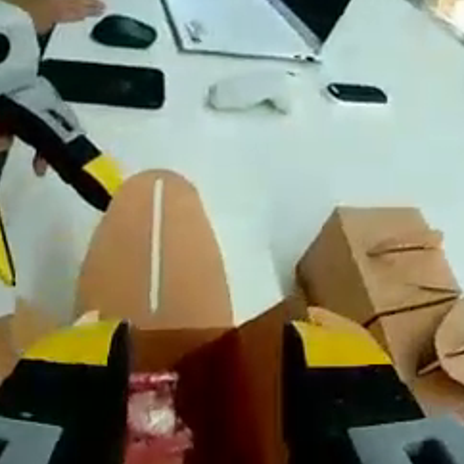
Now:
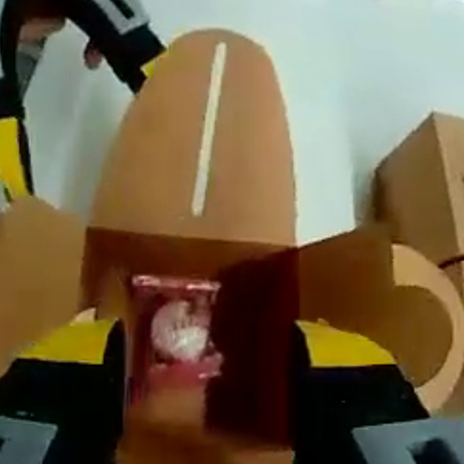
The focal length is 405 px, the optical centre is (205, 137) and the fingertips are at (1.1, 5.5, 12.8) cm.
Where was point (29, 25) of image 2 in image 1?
out of view
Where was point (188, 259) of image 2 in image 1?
[150, 351]
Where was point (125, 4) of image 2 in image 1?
[66, 121]
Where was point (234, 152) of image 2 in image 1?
[176, 260]
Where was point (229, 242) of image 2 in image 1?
[182, 330]
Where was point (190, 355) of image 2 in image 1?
[164, 431]
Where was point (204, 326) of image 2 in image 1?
[171, 407]
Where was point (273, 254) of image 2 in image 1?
[218, 336]
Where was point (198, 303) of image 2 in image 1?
[163, 390]
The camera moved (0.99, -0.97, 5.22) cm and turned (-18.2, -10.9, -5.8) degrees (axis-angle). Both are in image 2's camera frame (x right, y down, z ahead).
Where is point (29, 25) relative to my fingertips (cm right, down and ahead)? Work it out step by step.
Match in image 1: out of view, so can't triangulate
Depth by eye ≈ 23.4 cm
Right of the camera ≈ -11.2 cm
Down from the camera ≈ -7.1 cm
From the fingertips = (right, down, depth) − fingertips = (-11.2, -7.1, 23.4) − (1.1, 5.5, 12.8) = (-12.3, -12.6, 10.6) cm
Between the fingers? no
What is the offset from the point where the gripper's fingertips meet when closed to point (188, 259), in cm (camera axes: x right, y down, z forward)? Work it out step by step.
Match in image 1: (150, 351)
Lens distortion: too large to triangulate
Depth by eye ≈ 19.9 cm
Right of the camera ≈ -0.9 cm
Down from the camera ≈ 6.2 cm
From the fingertips = (right, down, depth) − fingertips = (-0.9, 6.2, 19.9) − (1.1, 5.5, 12.8) = (-2.0, 0.7, 7.1) cm
Between the fingers? no
